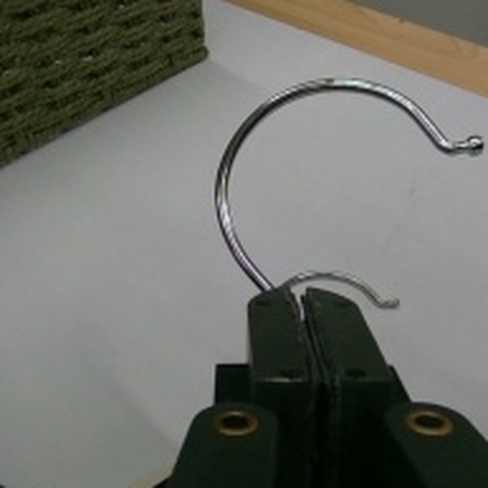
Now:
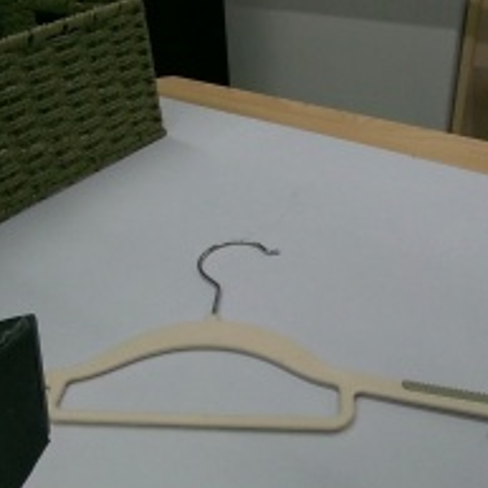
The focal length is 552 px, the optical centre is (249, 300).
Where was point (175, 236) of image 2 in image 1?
[227, 249]
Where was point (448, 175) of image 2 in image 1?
out of view
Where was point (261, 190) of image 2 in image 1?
[358, 175]
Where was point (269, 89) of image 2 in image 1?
out of view
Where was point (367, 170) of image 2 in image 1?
out of view
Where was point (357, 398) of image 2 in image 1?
out of view
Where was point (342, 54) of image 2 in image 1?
out of view
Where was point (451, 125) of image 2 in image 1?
out of view
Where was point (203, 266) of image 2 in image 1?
hidden
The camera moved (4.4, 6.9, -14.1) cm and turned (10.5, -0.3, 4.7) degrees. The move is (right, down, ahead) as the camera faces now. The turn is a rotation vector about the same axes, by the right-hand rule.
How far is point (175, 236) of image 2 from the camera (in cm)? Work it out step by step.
Match in image 1: (227, 249)
Lens distortion: small
With the camera's turn undone = (227, 249) rotated by (-10.5, 0.3, -4.7) degrees = (230, 352)
Shift in y = 352 − 236 = 116 px
Pixels from centre = 352 − 300 = 52 px
Depth = (focal length × move down − pixels from centre × move ahead) ÷ shift = (552 × 6.9 − 52 × (-14.1)) ÷ 116 = (3808.8 − (-733.2)) ÷ 116 = 4542 ÷ 116 = 39.2 cm
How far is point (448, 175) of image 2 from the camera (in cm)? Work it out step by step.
Match in image 1: out of view, so can't triangulate
Depth ≈ 41.3 cm
